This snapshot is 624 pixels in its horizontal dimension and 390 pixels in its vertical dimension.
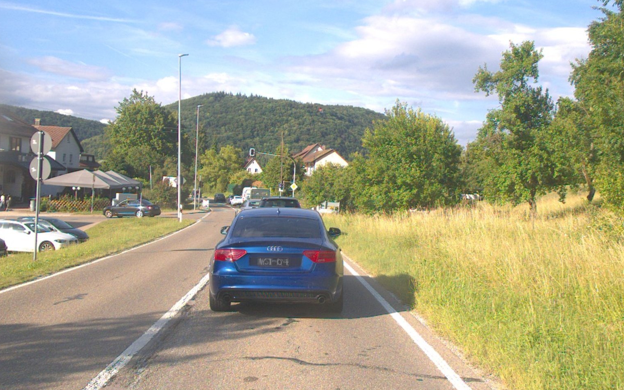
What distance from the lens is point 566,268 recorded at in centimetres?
1007

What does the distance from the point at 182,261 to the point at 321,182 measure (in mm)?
52655

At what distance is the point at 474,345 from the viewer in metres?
6.92

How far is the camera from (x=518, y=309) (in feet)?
26.4

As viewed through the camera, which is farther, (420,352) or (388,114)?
(388,114)

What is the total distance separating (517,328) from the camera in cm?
717

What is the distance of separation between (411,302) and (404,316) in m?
1.26

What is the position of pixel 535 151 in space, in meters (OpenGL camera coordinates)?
(10.23, 1.91, -30.19)

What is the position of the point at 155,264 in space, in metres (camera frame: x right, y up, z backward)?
(-3.64, -1.53, -15.29)

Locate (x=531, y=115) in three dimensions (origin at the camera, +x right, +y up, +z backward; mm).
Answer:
(10609, 3664, -31900)

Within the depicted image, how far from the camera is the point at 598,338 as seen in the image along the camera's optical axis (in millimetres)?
6028

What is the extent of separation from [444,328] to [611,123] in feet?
28.7

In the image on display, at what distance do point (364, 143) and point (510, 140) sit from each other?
8.54 m

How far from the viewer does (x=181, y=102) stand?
42179mm

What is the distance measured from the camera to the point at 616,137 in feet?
46.4

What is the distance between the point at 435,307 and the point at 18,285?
7.34 meters

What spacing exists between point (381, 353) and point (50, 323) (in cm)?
404

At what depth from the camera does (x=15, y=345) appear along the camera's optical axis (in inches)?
266

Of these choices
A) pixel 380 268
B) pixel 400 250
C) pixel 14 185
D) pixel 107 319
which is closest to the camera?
pixel 107 319

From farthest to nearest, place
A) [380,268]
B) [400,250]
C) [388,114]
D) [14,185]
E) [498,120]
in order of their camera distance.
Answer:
[14,185]
[388,114]
[498,120]
[400,250]
[380,268]

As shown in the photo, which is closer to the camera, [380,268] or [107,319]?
[107,319]

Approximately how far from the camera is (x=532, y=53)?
30975mm

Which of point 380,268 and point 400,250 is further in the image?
point 400,250
